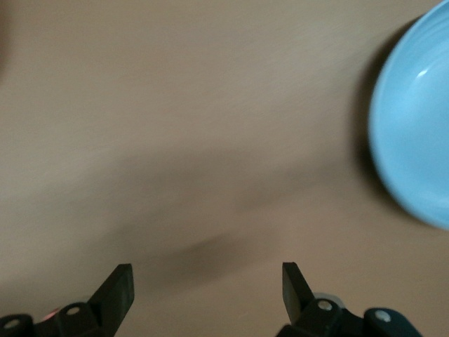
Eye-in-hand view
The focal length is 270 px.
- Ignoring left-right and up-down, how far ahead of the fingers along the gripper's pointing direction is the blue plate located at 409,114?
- 8.2 centimeters.
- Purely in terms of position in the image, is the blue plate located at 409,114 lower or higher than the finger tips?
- Higher.
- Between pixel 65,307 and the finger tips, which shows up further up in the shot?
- The finger tips.
